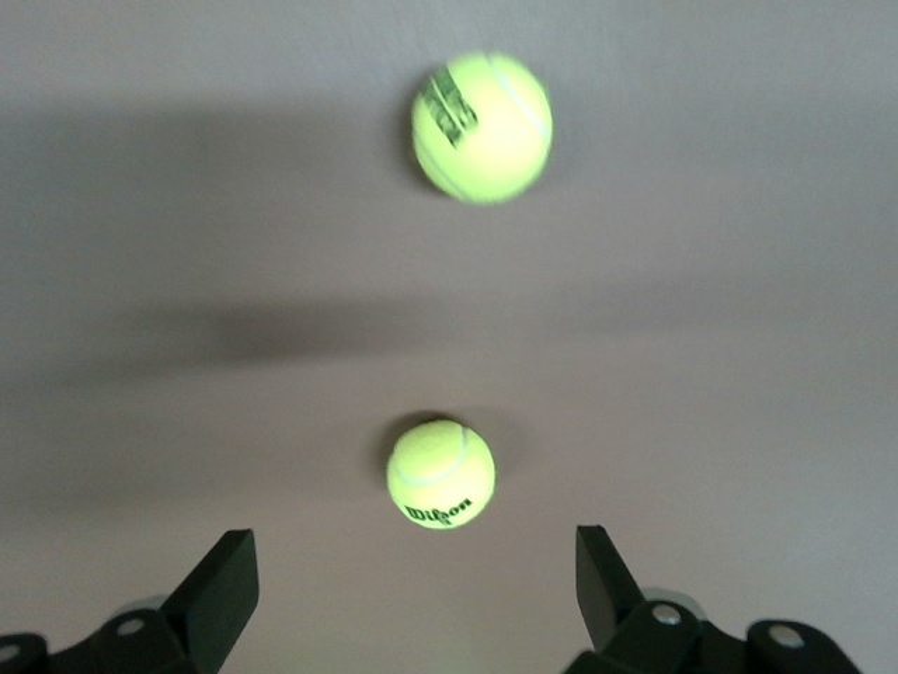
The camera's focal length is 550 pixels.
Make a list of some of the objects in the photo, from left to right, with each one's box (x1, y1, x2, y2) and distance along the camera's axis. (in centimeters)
1. yellow tennis ball: [387, 420, 495, 529]; 32.7 cm
2. yellow tennis ball: [413, 52, 553, 204]; 24.3 cm

